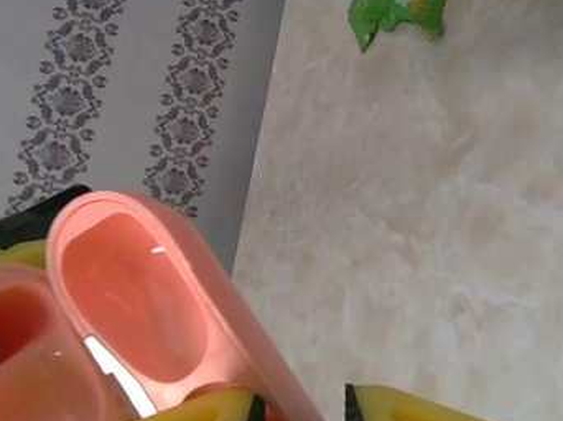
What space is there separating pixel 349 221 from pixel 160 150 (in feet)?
0.997

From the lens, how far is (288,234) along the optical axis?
61.5 centimetres

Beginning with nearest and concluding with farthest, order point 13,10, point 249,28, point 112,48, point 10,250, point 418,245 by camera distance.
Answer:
1. point 10,250
2. point 418,245
3. point 13,10
4. point 112,48
5. point 249,28

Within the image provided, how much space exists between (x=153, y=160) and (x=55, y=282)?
658 millimetres

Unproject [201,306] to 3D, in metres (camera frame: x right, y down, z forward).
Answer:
(-0.010, 0.013, 0.087)

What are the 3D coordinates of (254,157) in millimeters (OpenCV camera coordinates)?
(-32, -66, 790)

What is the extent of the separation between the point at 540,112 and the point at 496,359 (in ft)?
0.460

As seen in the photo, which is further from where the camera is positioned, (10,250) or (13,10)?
(13,10)

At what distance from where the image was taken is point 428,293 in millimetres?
420

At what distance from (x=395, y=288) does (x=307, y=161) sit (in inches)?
7.73

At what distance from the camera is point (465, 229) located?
39.8 centimetres

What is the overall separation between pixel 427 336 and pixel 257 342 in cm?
34.6

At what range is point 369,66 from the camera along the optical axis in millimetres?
539

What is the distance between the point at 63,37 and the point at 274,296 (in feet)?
1.175

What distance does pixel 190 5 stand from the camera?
2.456 feet

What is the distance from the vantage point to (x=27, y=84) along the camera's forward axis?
679 mm

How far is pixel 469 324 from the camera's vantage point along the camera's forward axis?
38.1cm

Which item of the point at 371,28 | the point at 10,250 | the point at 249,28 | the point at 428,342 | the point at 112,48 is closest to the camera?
the point at 10,250

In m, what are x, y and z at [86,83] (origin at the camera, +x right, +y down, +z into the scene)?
(-0.212, -0.139, 0.704)

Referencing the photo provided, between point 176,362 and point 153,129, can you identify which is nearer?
point 176,362

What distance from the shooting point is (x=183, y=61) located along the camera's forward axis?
74.9 cm

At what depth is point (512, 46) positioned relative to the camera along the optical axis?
38.7cm

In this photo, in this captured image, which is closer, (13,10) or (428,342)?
(428,342)
